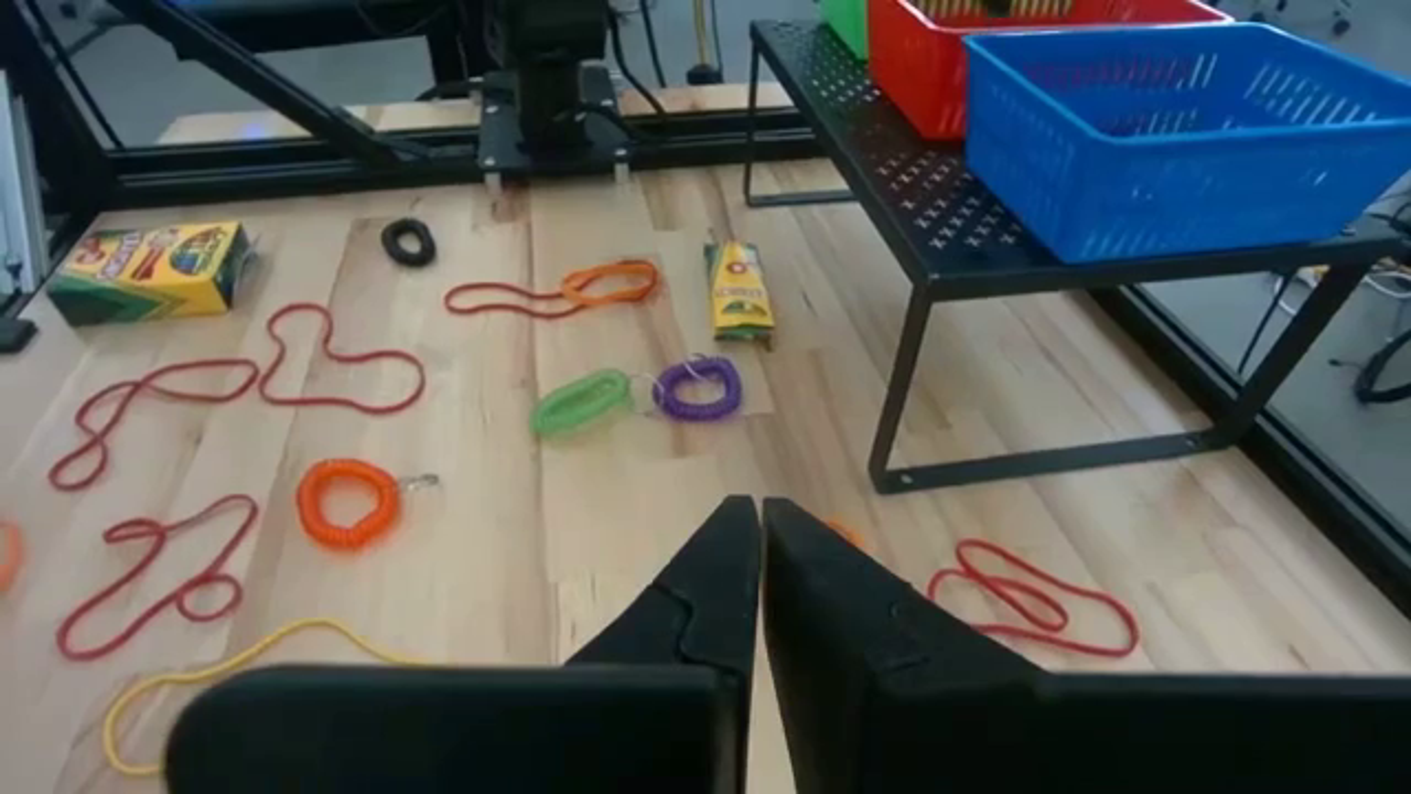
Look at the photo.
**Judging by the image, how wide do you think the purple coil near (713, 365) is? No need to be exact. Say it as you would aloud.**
Five centimetres

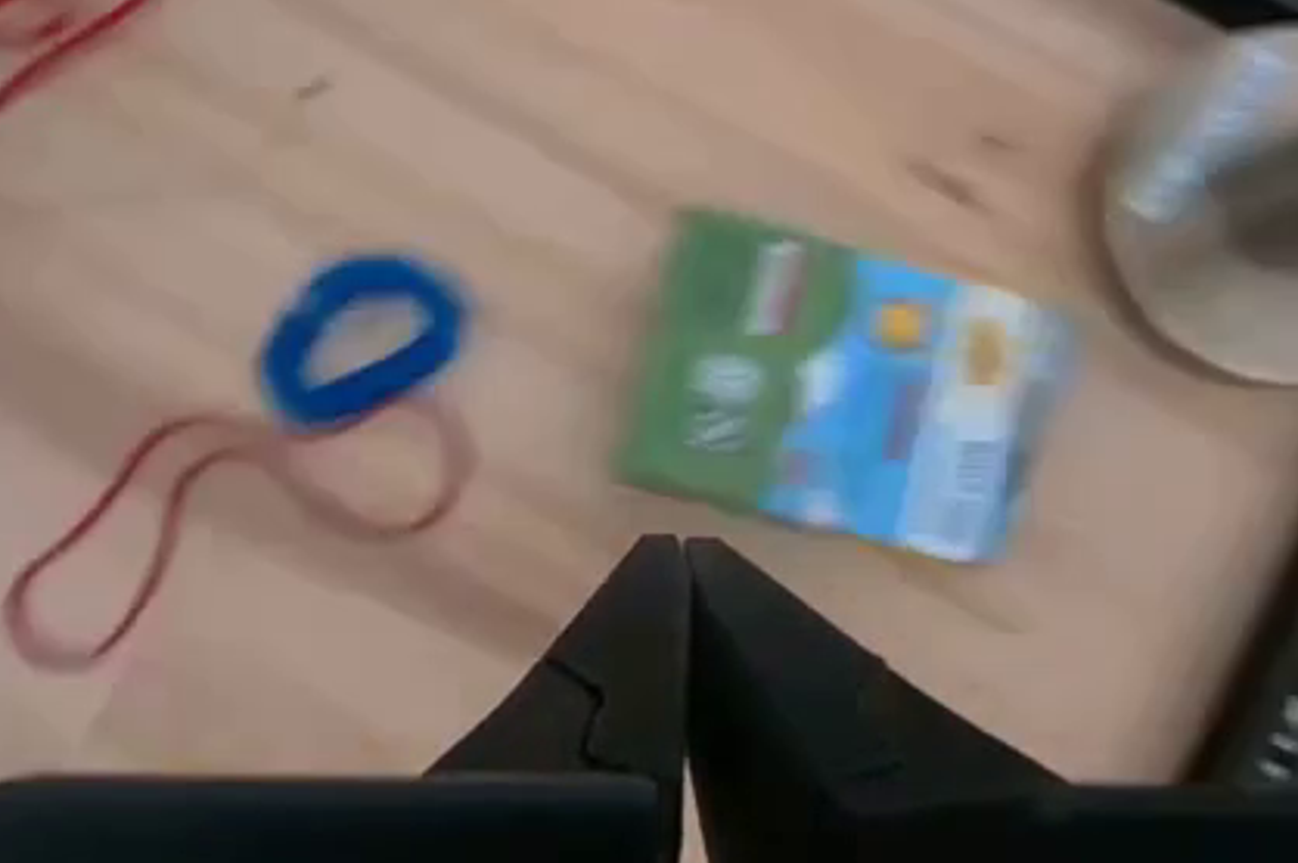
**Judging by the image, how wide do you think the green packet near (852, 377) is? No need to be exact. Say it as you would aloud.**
Seven centimetres

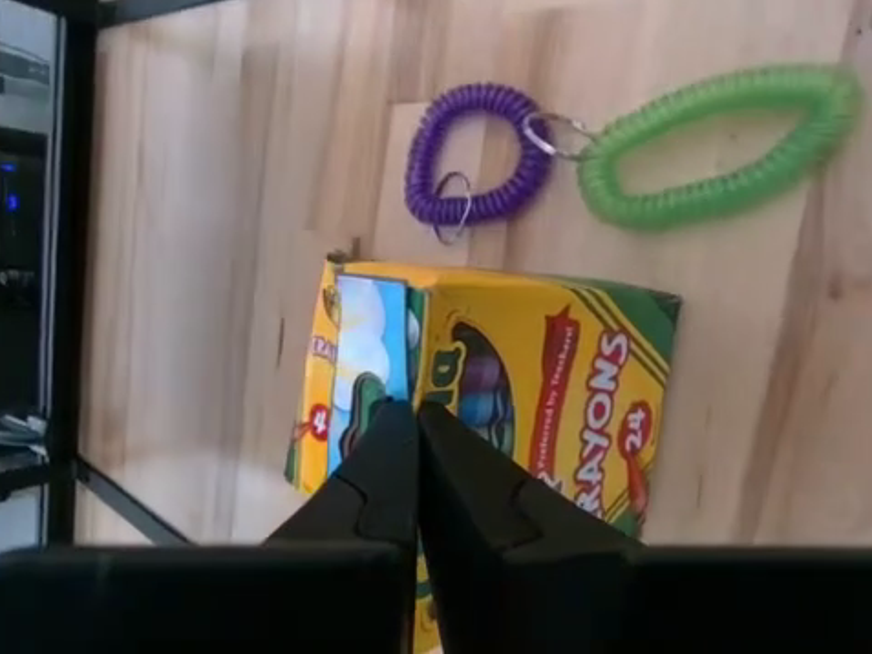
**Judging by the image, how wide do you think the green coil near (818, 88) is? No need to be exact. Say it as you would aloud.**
Three centimetres

